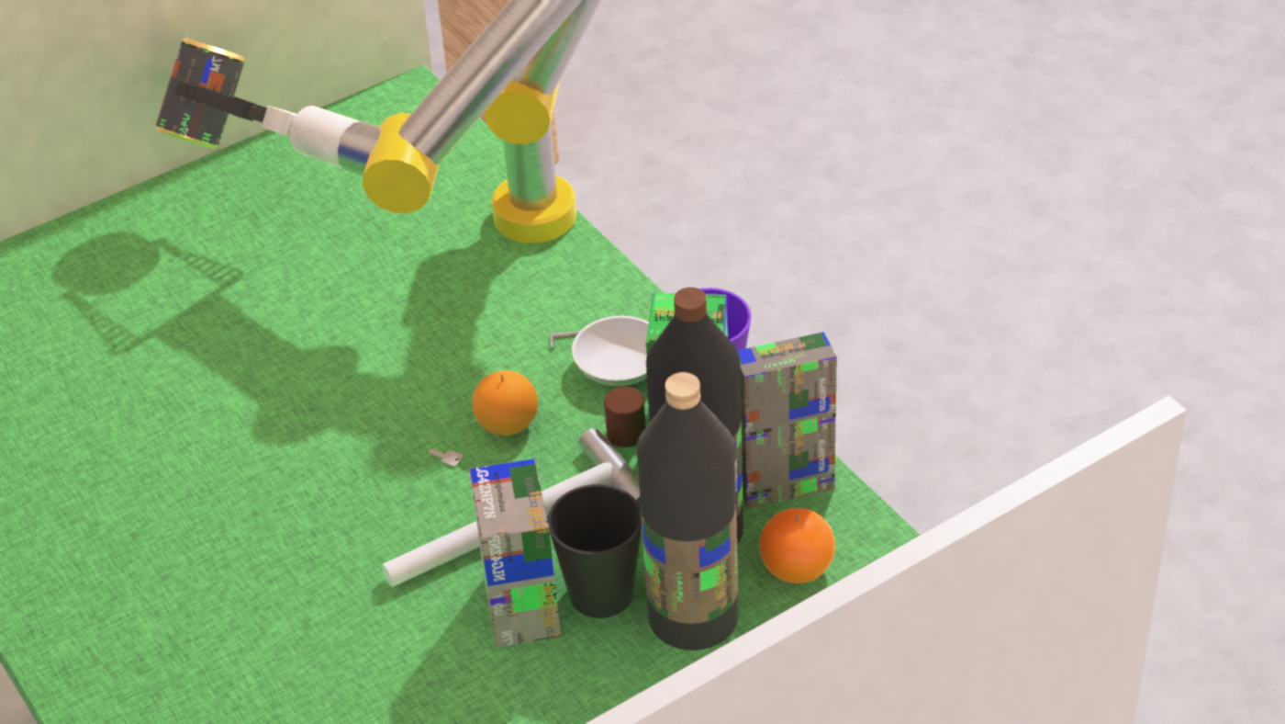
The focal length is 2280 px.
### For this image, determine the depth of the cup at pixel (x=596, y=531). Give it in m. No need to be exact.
2.2 m

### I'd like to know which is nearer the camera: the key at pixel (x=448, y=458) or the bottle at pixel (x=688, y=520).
the bottle

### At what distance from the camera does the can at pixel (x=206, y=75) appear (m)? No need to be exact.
2.6 m

